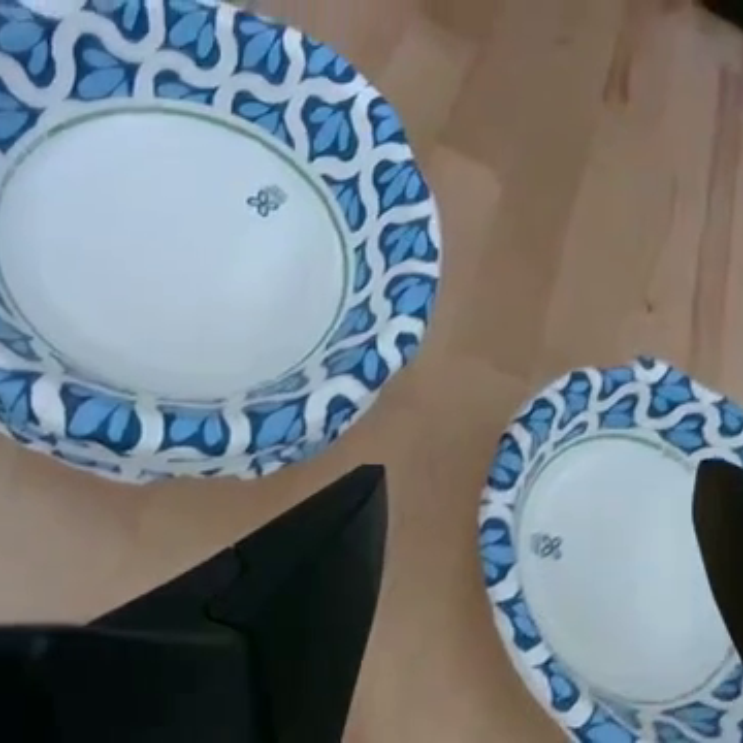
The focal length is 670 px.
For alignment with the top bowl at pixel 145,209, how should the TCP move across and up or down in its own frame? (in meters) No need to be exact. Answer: Shift 0.14 m to the left and 0.03 m up.
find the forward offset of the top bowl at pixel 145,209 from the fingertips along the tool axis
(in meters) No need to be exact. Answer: About 0.17 m, forward only.
